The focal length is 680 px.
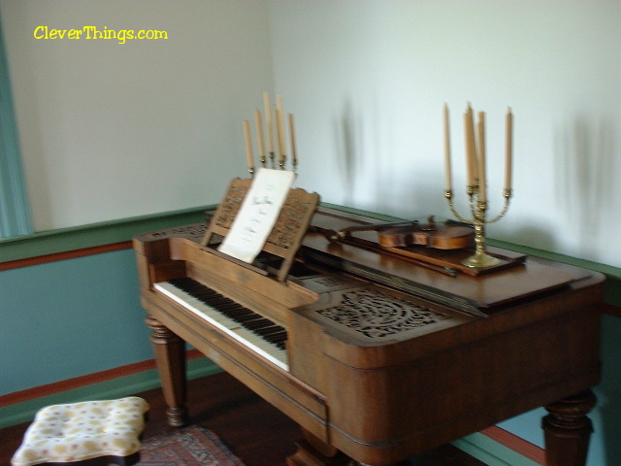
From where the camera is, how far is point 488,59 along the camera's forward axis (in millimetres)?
2227

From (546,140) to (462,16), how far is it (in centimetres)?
53

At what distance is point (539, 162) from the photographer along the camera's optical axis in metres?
2.12

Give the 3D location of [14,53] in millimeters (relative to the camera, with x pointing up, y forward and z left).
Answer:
(740, 2828, 1226)

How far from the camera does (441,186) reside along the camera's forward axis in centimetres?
248

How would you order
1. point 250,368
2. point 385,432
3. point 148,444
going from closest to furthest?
1. point 385,432
2. point 250,368
3. point 148,444

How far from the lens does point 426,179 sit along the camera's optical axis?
8.38 feet

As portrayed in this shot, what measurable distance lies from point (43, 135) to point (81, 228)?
43 cm

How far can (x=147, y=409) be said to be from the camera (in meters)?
2.09

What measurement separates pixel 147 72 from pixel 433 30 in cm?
138

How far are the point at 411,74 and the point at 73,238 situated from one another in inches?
63.7

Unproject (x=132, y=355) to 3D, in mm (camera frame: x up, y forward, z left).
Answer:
(-583, 3250, 846)

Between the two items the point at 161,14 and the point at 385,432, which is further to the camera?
the point at 161,14

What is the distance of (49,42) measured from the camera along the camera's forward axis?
114 inches

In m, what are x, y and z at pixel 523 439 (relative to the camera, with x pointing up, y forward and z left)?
(-0.69, 2.29, -0.71)

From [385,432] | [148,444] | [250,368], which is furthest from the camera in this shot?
[148,444]

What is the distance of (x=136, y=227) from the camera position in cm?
317

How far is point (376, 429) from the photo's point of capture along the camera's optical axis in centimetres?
149

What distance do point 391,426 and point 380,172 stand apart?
4.79ft

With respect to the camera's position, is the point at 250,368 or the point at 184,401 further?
the point at 184,401

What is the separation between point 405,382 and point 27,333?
2.07 metres

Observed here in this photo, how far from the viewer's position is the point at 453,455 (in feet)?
8.36
